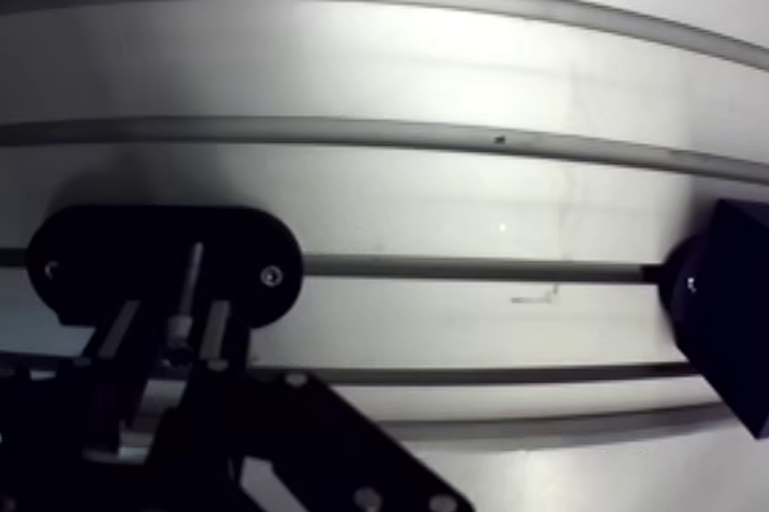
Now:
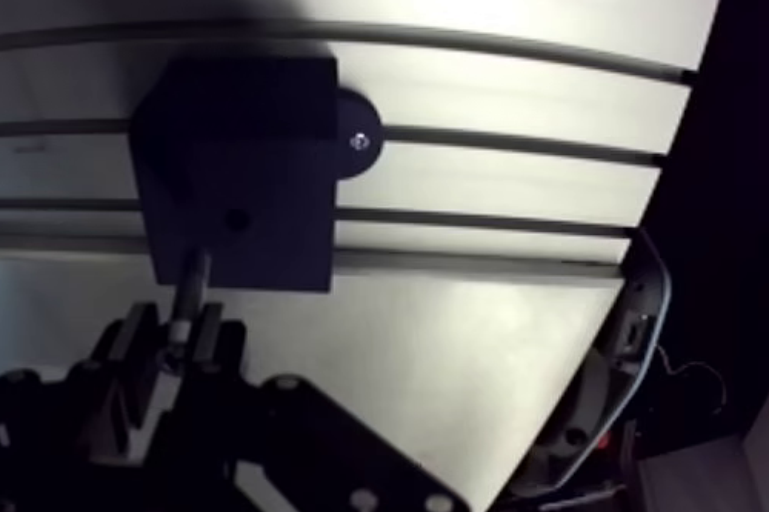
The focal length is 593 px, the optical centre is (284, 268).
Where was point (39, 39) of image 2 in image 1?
[595, 153]
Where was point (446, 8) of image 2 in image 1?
out of view
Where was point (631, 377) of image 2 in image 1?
out of view
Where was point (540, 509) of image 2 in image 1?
out of view
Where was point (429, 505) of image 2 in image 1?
on the gripper
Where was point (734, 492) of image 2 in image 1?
out of view
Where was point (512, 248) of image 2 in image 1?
out of view
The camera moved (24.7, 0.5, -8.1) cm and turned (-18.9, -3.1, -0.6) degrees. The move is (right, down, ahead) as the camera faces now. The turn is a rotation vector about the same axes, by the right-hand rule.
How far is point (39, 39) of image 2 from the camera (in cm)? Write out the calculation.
Same point in image 1: (595, 153)
Lens distortion: too large to triangulate
Depth by eye ~ 24.9 cm
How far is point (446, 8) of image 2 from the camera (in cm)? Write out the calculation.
Same point in image 1: out of view, so can't triangulate
Depth by eye ~ 22.4 cm
